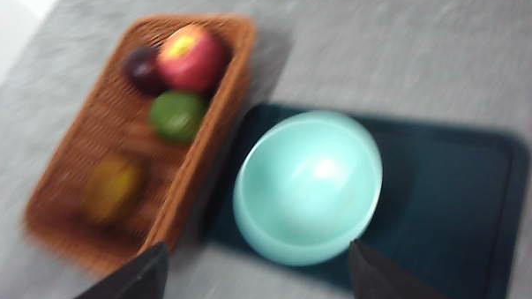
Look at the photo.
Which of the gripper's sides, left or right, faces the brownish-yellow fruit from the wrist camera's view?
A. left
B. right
A.
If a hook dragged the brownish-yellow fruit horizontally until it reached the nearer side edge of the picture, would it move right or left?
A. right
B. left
B.
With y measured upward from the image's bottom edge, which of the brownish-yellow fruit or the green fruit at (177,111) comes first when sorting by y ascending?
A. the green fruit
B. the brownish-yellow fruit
B.
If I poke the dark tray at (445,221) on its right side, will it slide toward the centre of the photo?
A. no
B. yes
B.
